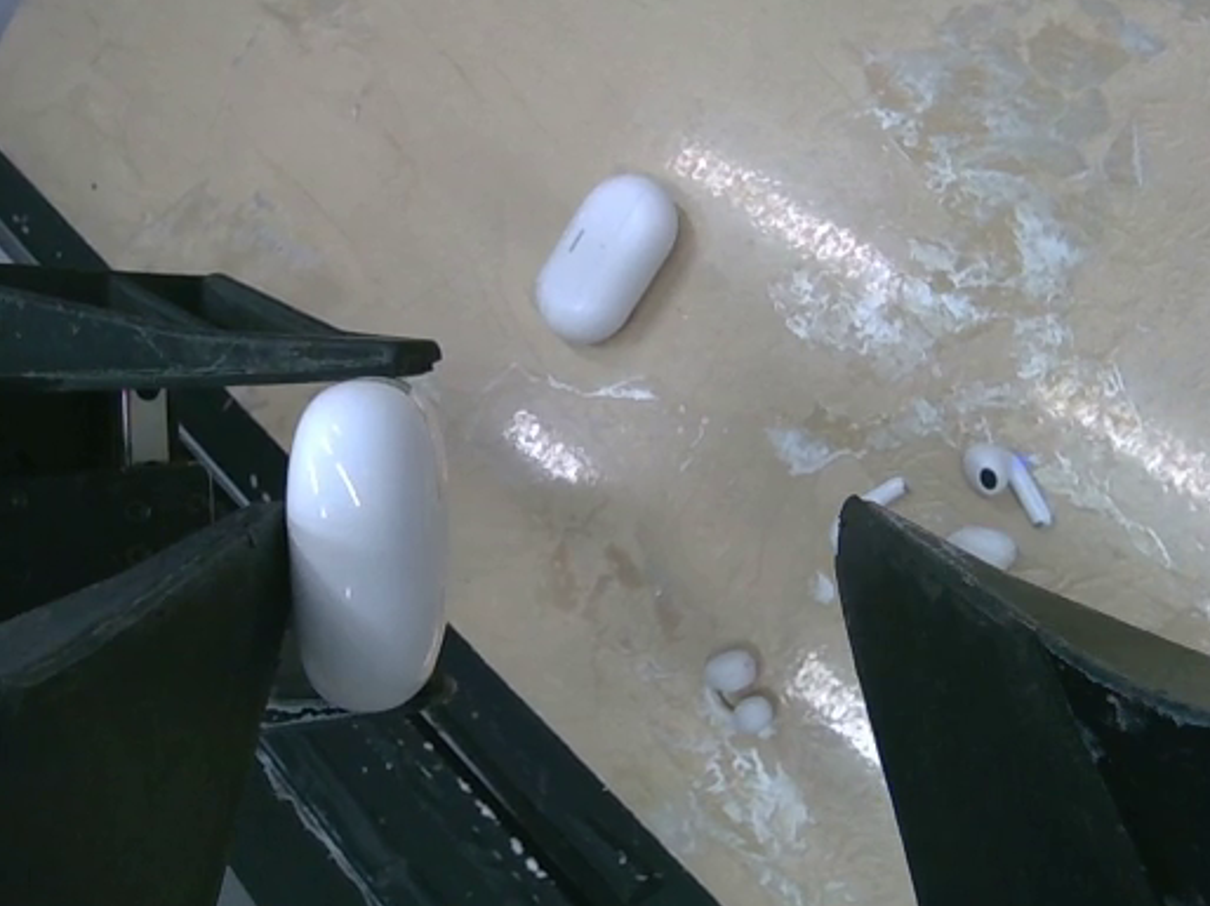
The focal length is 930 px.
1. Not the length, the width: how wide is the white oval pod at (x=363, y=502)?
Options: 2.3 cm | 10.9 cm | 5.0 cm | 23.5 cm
2.3 cm
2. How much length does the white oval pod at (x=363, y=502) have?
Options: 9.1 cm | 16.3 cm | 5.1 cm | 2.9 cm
5.1 cm
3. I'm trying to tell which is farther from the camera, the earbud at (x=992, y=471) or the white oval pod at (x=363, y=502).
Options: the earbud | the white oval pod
the earbud
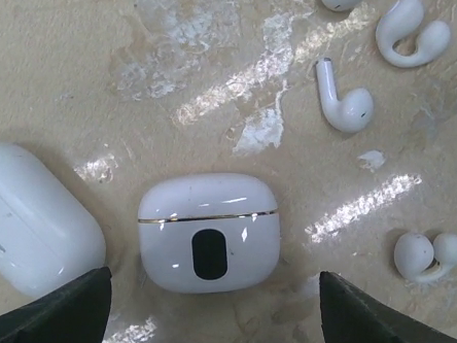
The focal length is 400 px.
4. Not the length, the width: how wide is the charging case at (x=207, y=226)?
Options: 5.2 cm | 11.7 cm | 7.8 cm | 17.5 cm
5.2 cm
